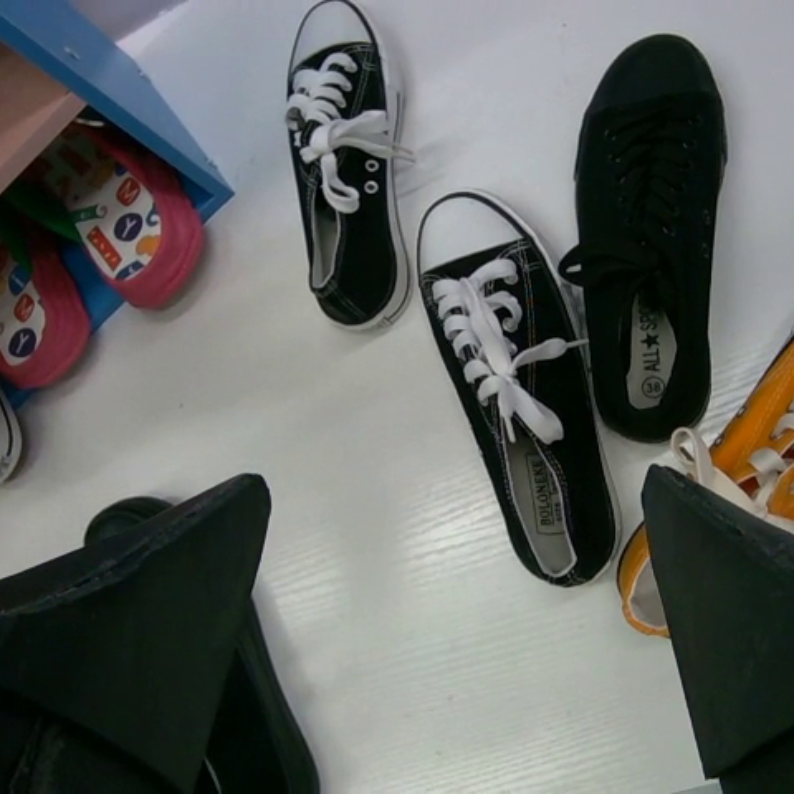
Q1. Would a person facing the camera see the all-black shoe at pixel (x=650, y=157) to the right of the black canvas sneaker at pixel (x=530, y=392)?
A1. no

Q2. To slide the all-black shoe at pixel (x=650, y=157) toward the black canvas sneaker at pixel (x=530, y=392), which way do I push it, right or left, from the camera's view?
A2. left

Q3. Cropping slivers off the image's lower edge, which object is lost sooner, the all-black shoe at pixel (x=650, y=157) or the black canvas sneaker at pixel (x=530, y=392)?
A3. the black canvas sneaker

